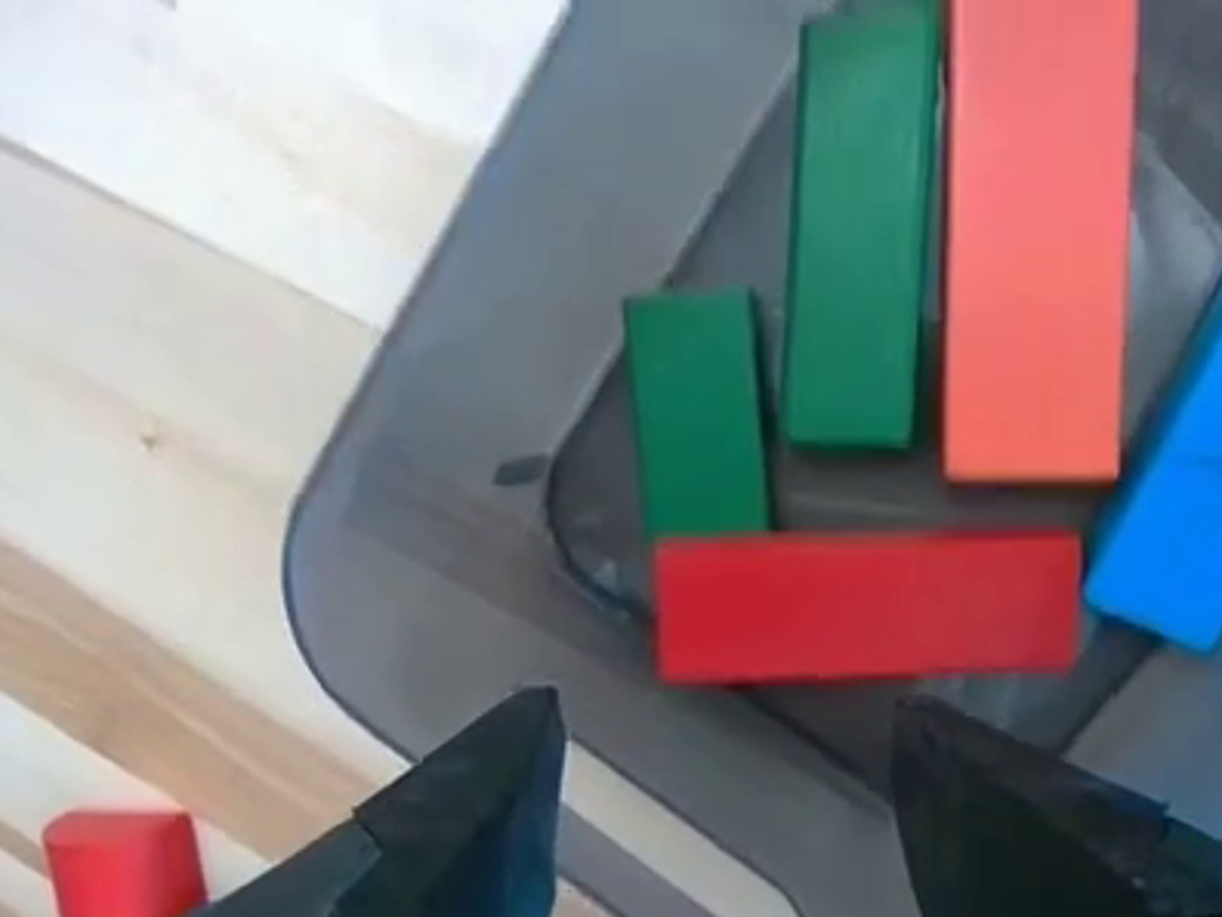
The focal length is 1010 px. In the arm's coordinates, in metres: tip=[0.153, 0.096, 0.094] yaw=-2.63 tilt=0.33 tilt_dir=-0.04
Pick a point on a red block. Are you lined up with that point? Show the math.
Red block: pixel (788, 606)
Where the gripper would land: (808, 594)
Error right in the image ~ -0.003 m
Error up in the image ~ -0.002 m
Image right, in the arm's axes = (cos(yaw), sin(yaw)) = (cos(-2.63), sin(-2.63)) = (-0.872, -0.490)
Image up, in the arm's axes = (-sin(yaw), cos(yaw)) = (0.490, -0.872)
Move = error right * image right + error up * image up = -0.003 * (-0.872, -0.490) + (-0.002) * (0.490, -0.872) = (0.002, 0.003) m
Target = tip + move = (0.153, 0.096) + (0.002, 0.003) = (0.155, 0.099) m
Length of the move = sqrt(0.002**2 + 0.003**2) = 0.004 m
Lined up (within 0.02 m)? 0.004 < 0.02, so yes
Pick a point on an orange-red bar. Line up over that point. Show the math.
Orange-red bar: pixel (1041, 50)
Where the gripper would land: (808, 594)
Error right in the image ~ 0.034 m
Error up in the image ~ 0.091 m
Image right, in the arm's axes = (cos(yaw), sin(yaw)) = (cos(-2.63), sin(-2.63)) = (-0.872, -0.490)
Image up, in the arm's axes = (-sin(yaw), cos(yaw)) = (0.490, -0.872)
Move = error right * image right + error up * image up = 0.034 * (-0.872, -0.490) + 0.091 * (0.490, -0.872) = (0.015, -0.096) m
Target = tip + move = (0.153, 0.096) + (0.015, -0.096) = (0.168, 0.000) m
Length of the move = sqrt(0.015**2 + (-0.096)**2) = 0.097 m
Lined up to begin with (within 0.02 m)? 0.097 >= 0.02, so no
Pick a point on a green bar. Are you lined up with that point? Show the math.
Green bar: pixel (871, 50)
Where the gripper would land: (808, 594)
Error right in the image ~ 0.006 m
Error up in the image ~ 0.093 m
Image right, in the arm's axes = (cos(yaw), sin(yaw)) = (cos(-2.63), sin(-2.63)) = (-0.872, -0.490)
Image up, in the arm's axes = (-sin(yaw), cos(yaw)) = (0.490, -0.872)
Move = error right * image right + error up * image up = 0.006 * (-0.872, -0.490) + 0.093 * (0.490, -0.872) = (0.040, -0.084) m
Target = tip + move = (0.153, 0.096) + (0.040, -0.084) = (0.193, 0.012) m
Length of the move = sqrt(0.040**2 + (-0.084)**2) = 0.093 m
Lined up (within 0.02 m)? 0.093 >= 0.02, so no
